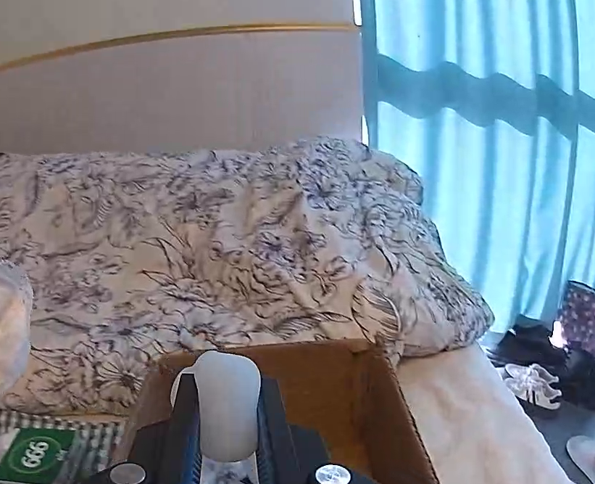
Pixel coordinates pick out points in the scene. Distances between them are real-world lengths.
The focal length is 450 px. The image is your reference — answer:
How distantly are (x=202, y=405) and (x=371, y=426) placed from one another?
1.248 feet

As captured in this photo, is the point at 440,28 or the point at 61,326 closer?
the point at 61,326

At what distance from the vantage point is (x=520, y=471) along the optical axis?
41.7 cm

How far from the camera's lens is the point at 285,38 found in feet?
3.879

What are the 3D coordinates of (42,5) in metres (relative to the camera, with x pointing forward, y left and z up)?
(1.081, 0.749, 0.757)

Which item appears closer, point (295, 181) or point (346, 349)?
point (346, 349)

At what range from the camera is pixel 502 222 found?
1.474 meters

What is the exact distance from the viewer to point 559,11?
1230 mm

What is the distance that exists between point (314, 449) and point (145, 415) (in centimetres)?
31.4

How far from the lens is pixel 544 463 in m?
0.425

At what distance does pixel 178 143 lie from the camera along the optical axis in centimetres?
125.1

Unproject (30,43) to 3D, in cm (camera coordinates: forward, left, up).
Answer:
(111.2, 79.8, 63.9)

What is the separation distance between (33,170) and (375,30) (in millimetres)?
1027

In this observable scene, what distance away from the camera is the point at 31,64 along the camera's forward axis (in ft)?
3.687

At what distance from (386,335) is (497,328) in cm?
131.5

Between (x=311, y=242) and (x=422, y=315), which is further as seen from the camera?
(x=311, y=242)

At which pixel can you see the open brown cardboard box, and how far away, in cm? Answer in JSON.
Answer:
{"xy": [394, 425], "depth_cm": 35.7}

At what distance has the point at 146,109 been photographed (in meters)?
1.209
